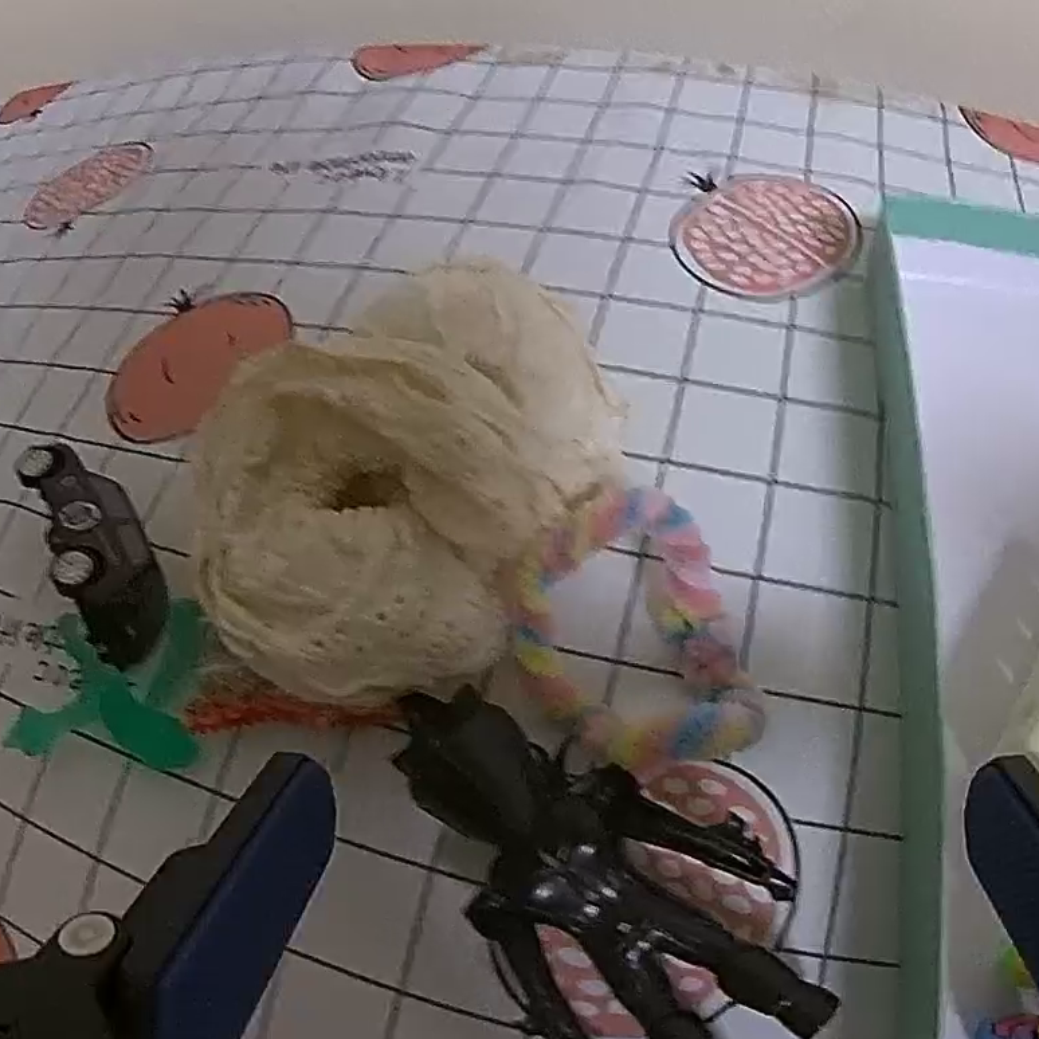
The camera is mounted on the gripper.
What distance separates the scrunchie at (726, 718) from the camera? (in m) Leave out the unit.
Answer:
0.155
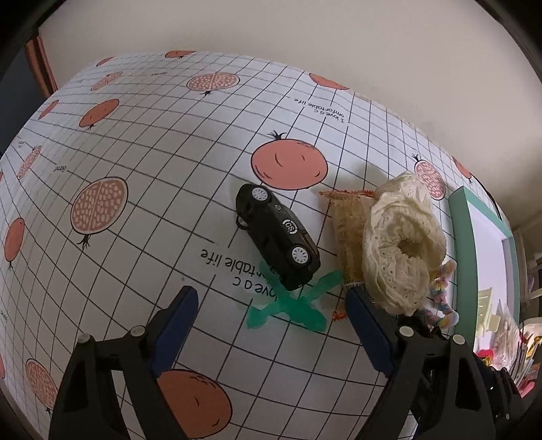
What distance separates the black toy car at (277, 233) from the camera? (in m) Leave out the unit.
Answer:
0.121
